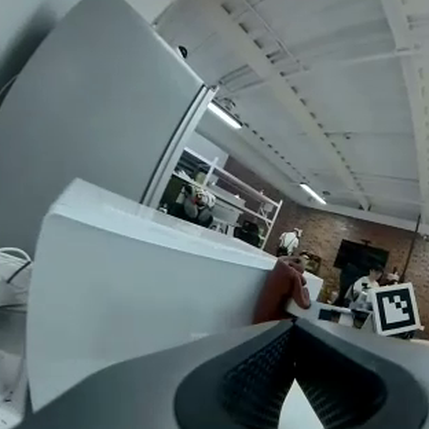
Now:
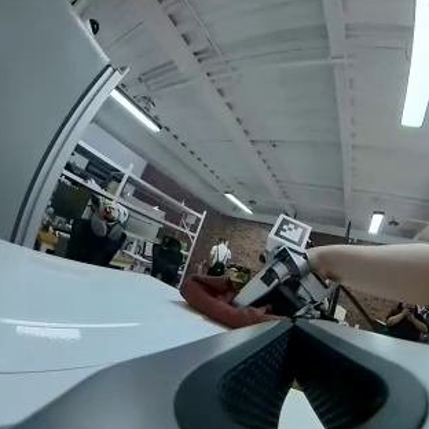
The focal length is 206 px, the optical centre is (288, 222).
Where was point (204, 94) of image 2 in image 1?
[279, 92]
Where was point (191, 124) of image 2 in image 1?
[269, 120]
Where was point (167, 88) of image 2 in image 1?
[245, 89]
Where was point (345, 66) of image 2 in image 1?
[412, 57]
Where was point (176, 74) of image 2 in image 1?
[252, 76]
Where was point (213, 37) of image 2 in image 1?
[283, 40]
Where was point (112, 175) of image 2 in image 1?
[199, 167]
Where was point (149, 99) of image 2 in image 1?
[229, 100]
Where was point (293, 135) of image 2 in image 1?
[366, 127]
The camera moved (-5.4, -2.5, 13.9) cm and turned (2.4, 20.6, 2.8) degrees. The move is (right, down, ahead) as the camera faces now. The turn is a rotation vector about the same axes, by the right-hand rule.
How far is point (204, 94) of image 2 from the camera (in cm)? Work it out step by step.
Same point in image 1: (279, 92)
Lens distortion: too large to triangulate
Depth by eye ≈ 209.6 cm
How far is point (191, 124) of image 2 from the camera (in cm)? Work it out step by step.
Same point in image 1: (269, 120)
Lens distortion: too large to triangulate
Depth by eye ≈ 293.6 cm
